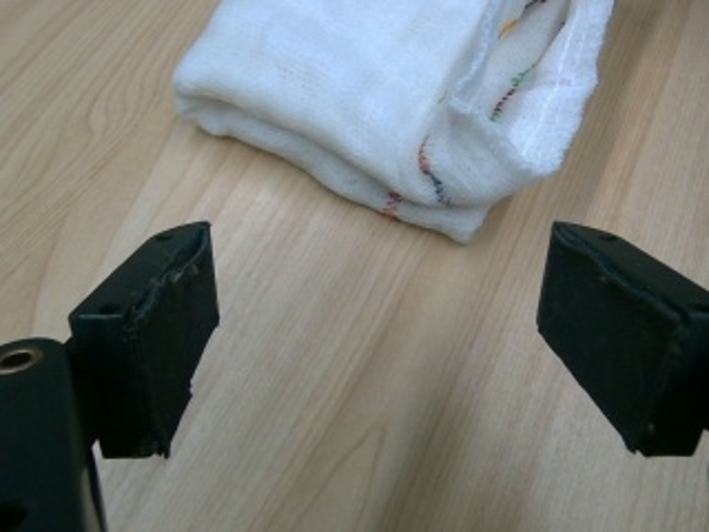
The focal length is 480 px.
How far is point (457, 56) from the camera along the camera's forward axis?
155 millimetres

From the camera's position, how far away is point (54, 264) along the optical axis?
163 mm

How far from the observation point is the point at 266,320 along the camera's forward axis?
0.15 m

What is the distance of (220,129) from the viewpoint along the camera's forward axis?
0.581 ft

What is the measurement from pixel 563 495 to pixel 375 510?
50mm

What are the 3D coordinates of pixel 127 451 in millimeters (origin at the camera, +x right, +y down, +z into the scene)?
(-35, 29, 74)

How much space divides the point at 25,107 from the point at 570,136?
0.690ft

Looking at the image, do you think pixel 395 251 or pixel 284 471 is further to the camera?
pixel 395 251

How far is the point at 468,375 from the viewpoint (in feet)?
0.46

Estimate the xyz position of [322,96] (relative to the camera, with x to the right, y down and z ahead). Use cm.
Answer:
(-1.0, -5.4, 15.3)

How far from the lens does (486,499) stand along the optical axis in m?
0.13

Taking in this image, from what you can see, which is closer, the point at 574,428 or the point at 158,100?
the point at 574,428

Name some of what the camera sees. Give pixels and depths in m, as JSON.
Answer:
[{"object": "cloth", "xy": [397, 100], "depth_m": 0.150}]

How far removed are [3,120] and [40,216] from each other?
2.22 inches

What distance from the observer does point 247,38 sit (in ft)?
0.53

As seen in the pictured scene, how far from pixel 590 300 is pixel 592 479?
0.07 m

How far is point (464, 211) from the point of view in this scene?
0.15 meters

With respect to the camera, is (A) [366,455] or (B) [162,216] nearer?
(A) [366,455]
